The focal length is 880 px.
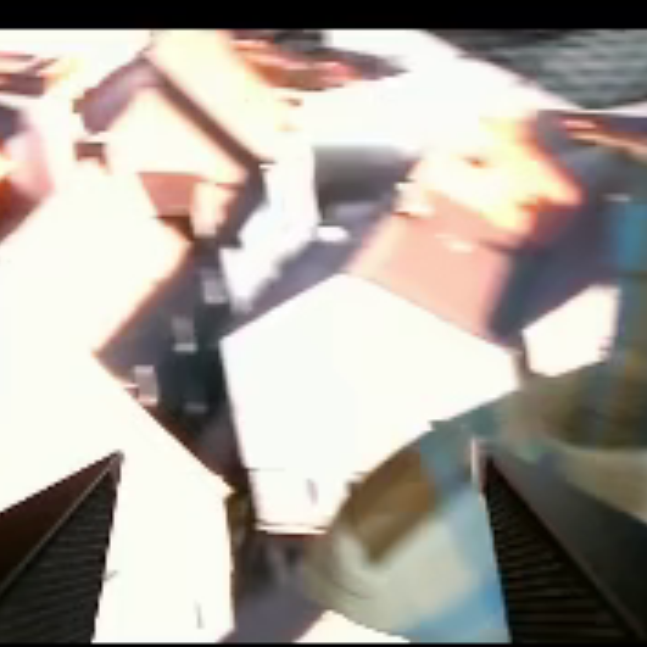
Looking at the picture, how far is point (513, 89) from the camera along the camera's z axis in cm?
41.8

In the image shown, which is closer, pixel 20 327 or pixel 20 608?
pixel 20 608

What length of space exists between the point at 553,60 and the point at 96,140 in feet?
0.709

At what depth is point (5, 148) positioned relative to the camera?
38.5 cm

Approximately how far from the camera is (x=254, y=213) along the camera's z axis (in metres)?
0.395

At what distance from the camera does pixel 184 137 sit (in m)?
0.394

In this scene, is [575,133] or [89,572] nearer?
[89,572]

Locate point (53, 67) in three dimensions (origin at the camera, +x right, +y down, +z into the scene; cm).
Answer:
(-12.1, -11.5, 39.0)

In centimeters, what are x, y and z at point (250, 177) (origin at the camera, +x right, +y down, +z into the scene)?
(-3.3, -6.6, 39.7)

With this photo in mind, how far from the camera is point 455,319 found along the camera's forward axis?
0.395 metres

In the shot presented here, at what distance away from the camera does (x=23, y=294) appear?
0.379 m

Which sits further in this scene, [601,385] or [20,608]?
[601,385]

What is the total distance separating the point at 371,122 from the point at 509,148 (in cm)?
6.5

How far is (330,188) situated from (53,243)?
0.126m

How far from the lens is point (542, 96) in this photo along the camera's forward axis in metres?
0.420

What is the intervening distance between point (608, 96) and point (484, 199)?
80 mm

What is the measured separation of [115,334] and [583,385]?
0.204 metres

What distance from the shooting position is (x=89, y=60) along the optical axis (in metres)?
0.392

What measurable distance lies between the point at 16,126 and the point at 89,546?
301mm

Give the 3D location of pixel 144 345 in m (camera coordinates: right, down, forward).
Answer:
(-0.078, 0.010, 0.381)

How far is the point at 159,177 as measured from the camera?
1.284 feet
